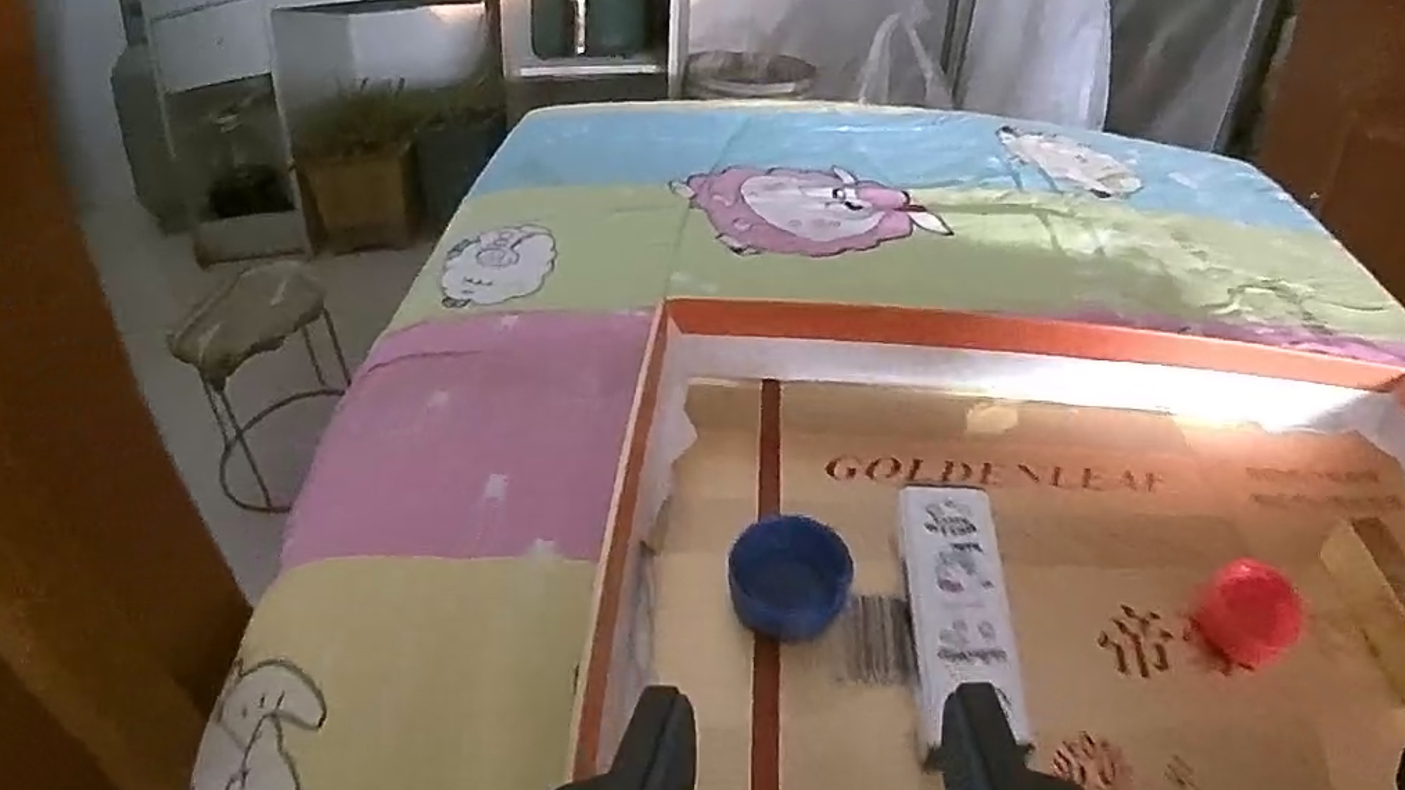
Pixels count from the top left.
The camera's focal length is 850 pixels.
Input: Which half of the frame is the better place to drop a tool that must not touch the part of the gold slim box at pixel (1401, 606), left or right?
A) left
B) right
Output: A
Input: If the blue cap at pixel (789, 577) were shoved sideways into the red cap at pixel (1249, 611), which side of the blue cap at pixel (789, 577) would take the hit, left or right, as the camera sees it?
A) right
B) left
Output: A
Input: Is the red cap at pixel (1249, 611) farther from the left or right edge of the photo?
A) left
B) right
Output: A
